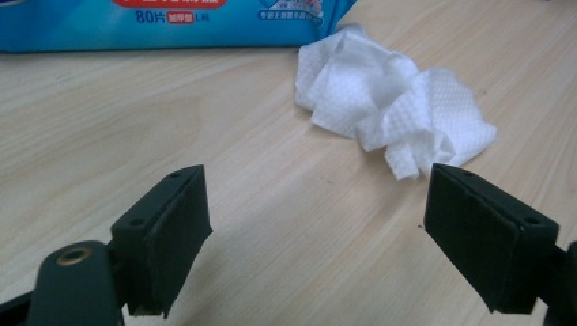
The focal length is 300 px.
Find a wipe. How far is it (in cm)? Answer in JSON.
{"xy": [395, 106], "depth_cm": 13.7}
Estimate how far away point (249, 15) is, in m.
0.165
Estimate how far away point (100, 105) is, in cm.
14.6
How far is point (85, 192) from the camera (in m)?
0.126
